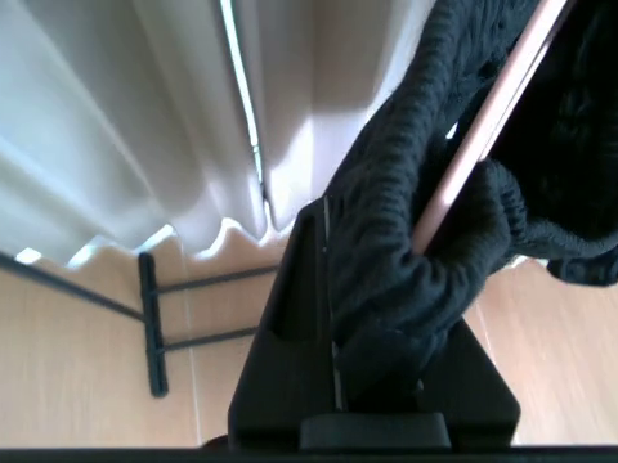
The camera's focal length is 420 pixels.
distance from camera to the point at column 390, row 50? Answer in cm. A rough figure will do. Format: JSON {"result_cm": 67}
What margin of depth does the point at column 205, row 382 have over the point at column 322, row 94? Answer in cm. A rough figure will do. Format: JSON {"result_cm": 35}
Checking: how far is the point at column 22, row 410 from my camera right now? Answer in cm. A rough figure will do. Format: JSON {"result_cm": 114}
For this image, determine the depth of the point at column 193, row 152. Answer in cm. A rough figure will do. Format: JSON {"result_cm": 89}
Depth estimate for the point at column 205, row 151, please. Answer in cm. A rough figure will do. Format: JSON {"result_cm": 88}
Taking depth into account, what's the distance between the point at column 507, row 335 and the point at column 390, row 50? Answer in cm. A rough figure will do. Format: JSON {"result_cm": 92}
